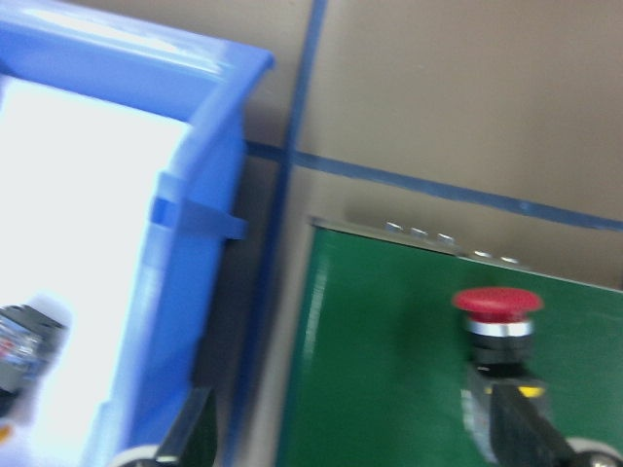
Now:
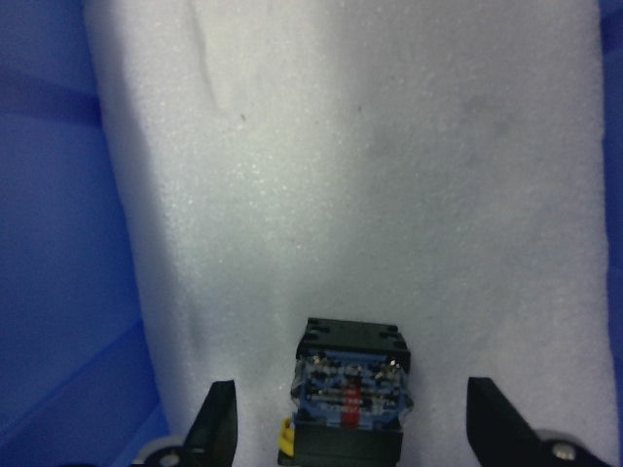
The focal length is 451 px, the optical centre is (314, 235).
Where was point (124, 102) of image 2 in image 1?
out of view
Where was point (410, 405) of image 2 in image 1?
[30, 359]
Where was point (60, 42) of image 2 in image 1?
out of view
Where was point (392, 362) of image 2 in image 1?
[33, 336]
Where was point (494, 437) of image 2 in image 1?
on the gripper
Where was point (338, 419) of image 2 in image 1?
out of view
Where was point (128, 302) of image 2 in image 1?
out of view
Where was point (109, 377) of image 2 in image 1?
out of view
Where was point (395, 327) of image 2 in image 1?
[64, 327]
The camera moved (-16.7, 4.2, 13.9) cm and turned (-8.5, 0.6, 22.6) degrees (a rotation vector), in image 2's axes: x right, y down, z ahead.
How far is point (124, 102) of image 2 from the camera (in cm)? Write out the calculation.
In image 1: out of view, so can't triangulate
Depth ≈ 15.8 cm
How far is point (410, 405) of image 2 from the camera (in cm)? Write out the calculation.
In image 1: (30, 359)
Lens distortion: small
Corrected for the turn = (30, 359) rotated by (8.5, -0.6, -22.6) degrees = (91, 387)
Disparity in x = 91 - 410 = -319 px
Pixels from centre = 91 - 314 = -223 px
Depth = (focal length * move right - pixels from centre * move ahead) / disparity = (451 * (-16.7) - (-223) * 13.9) / (-319) = (-7531.7 - (-3099.7)) / (-319) = -4432 / (-319) = 13.9 cm
